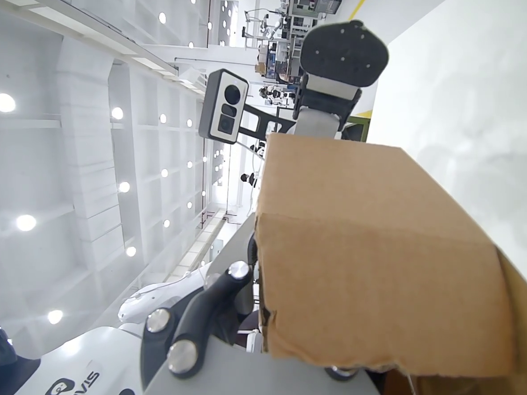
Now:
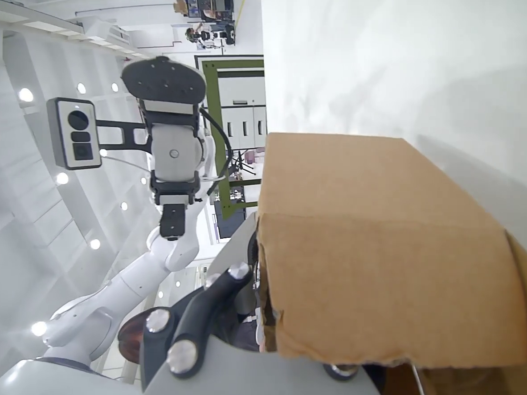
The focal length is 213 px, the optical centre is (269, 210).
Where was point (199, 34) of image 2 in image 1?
[271, 92]
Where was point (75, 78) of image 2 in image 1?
[160, 109]
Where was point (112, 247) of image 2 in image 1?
[144, 258]
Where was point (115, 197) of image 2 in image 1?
[161, 213]
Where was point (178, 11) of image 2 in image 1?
[258, 71]
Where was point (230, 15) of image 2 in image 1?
[300, 80]
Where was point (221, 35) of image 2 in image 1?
[290, 95]
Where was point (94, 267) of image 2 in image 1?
[122, 273]
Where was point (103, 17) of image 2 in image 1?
[196, 66]
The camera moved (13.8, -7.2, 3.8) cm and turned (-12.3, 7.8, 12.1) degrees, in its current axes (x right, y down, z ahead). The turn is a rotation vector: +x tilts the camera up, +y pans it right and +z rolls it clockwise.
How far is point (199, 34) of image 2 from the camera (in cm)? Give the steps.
In image 1: (271, 92)
Lens distortion: too large to triangulate
Depth by eye ~ 483.3 cm
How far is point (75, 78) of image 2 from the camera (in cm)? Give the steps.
In image 1: (160, 109)
Lens distortion: too large to triangulate
Depth by eye ~ 464.4 cm
